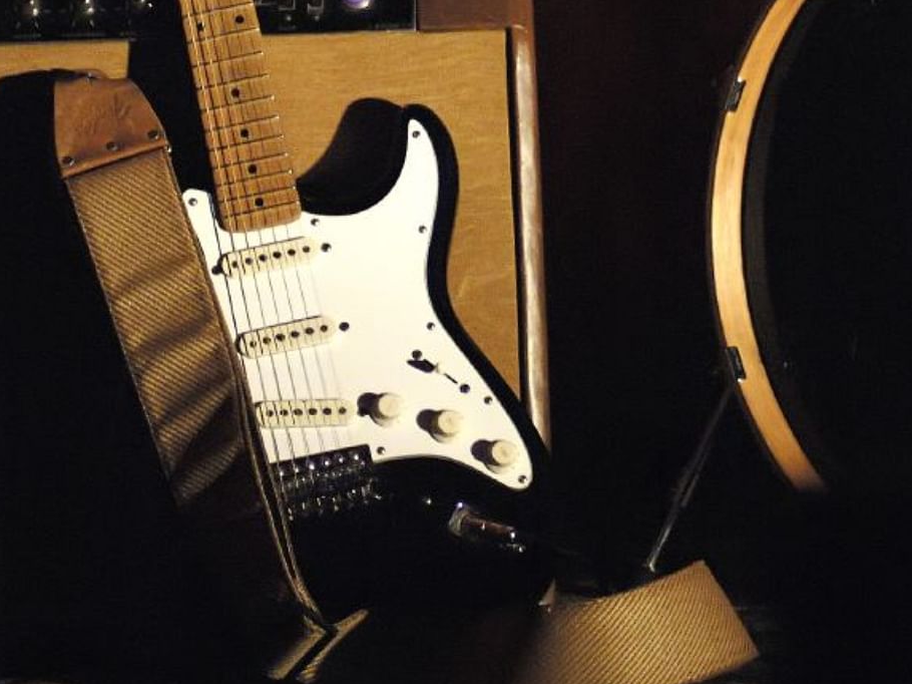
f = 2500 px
The distance separating the drum hardware rod @ (686, 482) and the guitar bridge @ (328, 482) is roughly 0.33 m.
The segment joining the electric guitar @ (284, 266) and the spot at (889, 124) has a length of 0.50 m.
In the real scene, the spot at (504, 124) and the spot at (773, 244) are separated by 0.23 m, point to point.
The camera sees the drum hardware rod @ (686, 482) at a depth of 2.07 m.
Relative to the camera, the electric guitar sits at a depth of 1.94 m.
